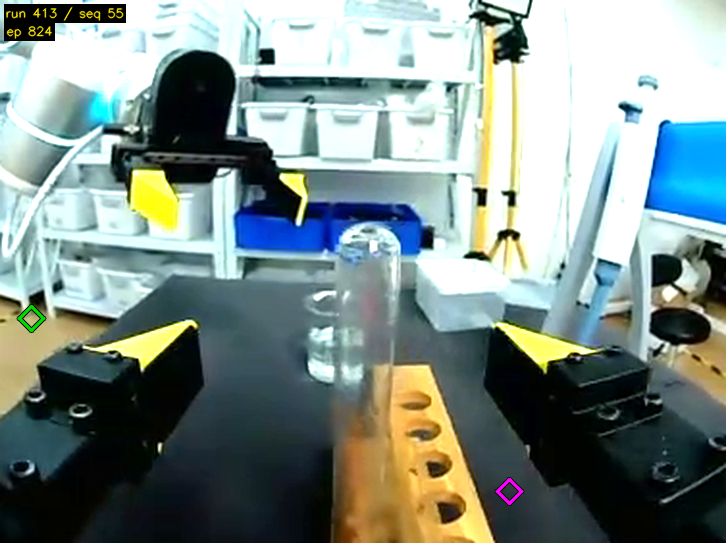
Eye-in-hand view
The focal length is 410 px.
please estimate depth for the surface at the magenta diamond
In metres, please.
0.26
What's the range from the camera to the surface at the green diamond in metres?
1.83
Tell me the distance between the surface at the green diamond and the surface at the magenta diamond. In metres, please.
2.59
